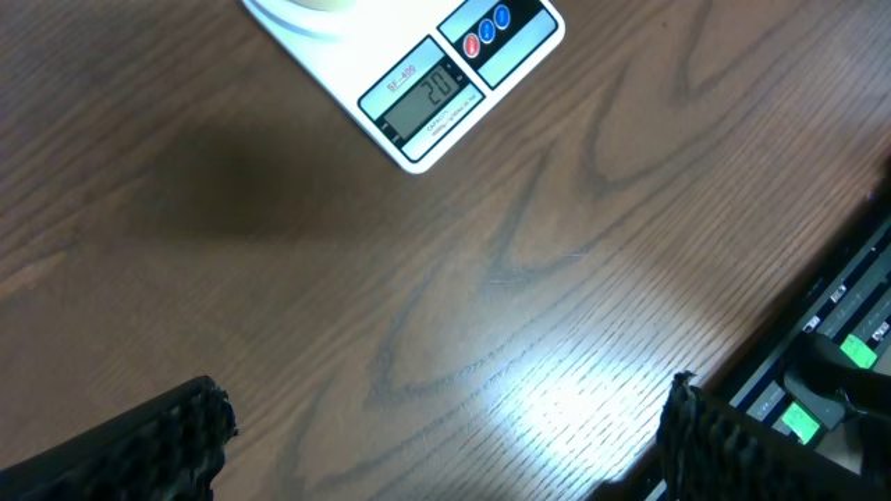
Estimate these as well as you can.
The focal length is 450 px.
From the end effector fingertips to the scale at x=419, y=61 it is 25.6 centimetres.
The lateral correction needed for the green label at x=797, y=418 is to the right.
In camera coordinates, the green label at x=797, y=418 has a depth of 30.8 centimetres.
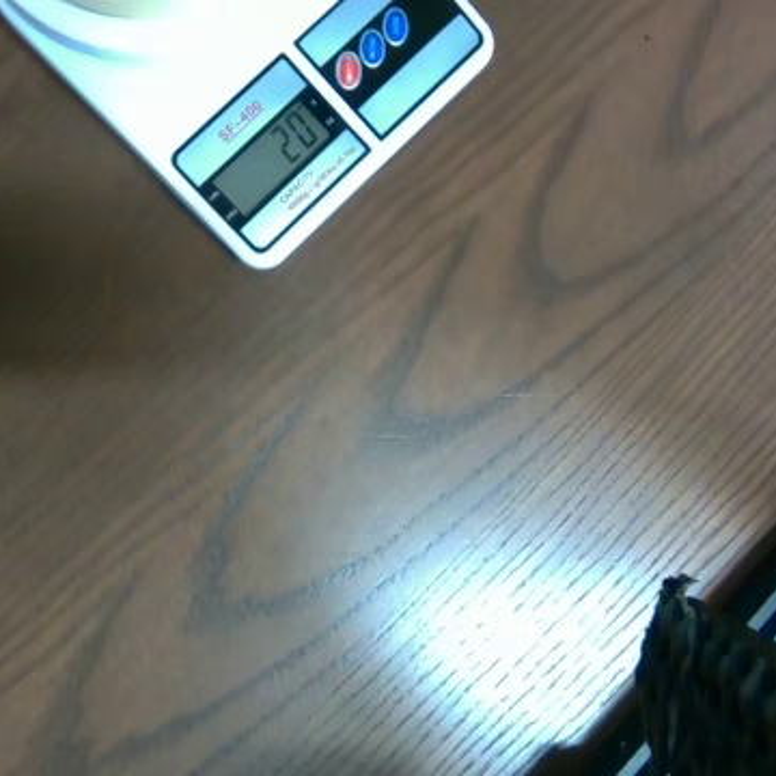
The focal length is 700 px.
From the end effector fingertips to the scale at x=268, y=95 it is 25.6 centimetres.
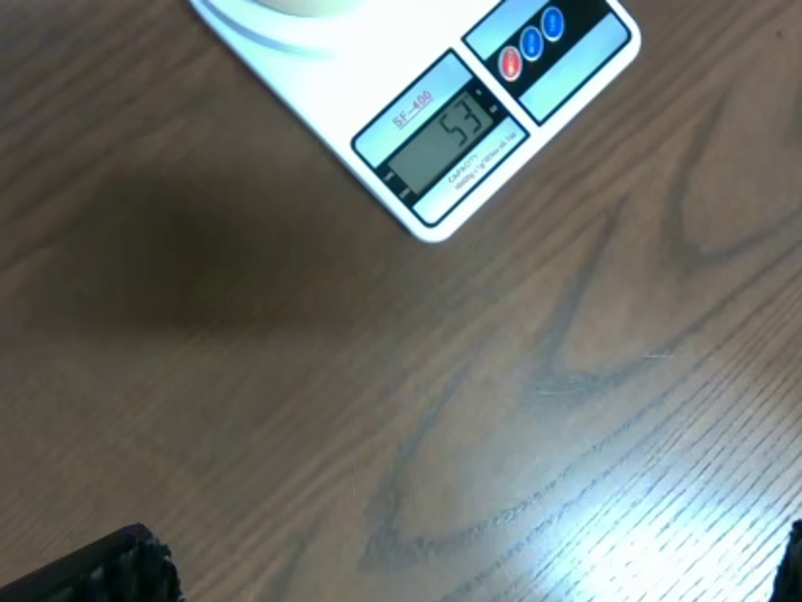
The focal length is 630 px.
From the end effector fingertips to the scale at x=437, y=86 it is 25.7 centimetres.
